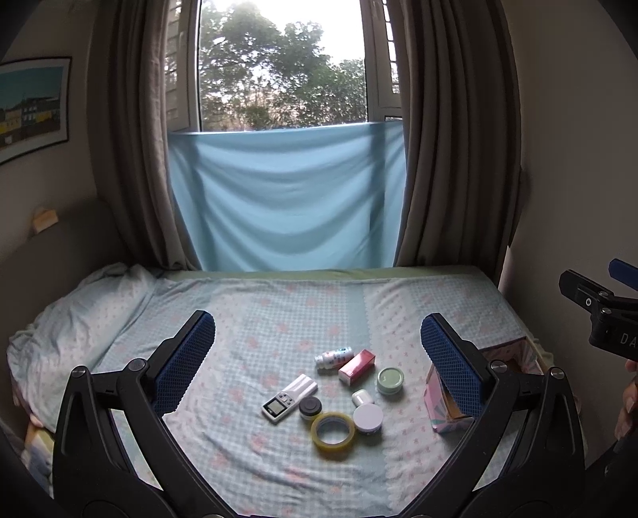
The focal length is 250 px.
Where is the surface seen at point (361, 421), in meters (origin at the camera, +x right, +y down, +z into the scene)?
(0.092, 0.390, 0.431)

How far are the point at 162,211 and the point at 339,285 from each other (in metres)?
0.866

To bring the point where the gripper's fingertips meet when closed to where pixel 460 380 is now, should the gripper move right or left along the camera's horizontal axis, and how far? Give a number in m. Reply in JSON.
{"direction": "right", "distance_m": 0.056}

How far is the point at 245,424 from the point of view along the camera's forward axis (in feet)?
1.518

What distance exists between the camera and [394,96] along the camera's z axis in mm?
960

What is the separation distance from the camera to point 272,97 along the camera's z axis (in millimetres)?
1021

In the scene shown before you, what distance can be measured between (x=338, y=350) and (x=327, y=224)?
0.711 meters

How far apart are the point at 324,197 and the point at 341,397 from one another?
2.913ft

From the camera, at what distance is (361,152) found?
3.544 feet

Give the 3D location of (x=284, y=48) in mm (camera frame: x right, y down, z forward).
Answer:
(-170, -949, 907)

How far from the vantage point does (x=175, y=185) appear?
113.9cm

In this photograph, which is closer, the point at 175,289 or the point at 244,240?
the point at 175,289

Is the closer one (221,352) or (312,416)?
(312,416)

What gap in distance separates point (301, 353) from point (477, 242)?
96.5cm

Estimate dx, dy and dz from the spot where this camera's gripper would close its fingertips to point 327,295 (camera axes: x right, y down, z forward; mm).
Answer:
(31, 161, 791)

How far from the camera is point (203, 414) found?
47.0cm

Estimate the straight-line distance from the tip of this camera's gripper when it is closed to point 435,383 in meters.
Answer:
0.523

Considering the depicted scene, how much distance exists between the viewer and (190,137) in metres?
1.058

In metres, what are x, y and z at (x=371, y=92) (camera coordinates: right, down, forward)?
(0.243, -0.704, 0.969)

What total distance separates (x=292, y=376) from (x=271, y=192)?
2.813 ft

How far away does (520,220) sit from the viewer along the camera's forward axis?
33.00 inches

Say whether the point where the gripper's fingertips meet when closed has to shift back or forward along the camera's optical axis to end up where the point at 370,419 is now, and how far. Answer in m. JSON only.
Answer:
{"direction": "forward", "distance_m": 0.301}

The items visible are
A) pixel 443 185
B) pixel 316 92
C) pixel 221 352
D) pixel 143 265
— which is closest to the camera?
pixel 221 352

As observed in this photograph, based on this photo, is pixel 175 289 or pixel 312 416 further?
pixel 175 289

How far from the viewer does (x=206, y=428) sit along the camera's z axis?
432mm

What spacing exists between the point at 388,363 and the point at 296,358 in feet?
0.879

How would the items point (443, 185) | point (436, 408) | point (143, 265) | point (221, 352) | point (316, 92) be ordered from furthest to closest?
point (143, 265), point (316, 92), point (443, 185), point (221, 352), point (436, 408)
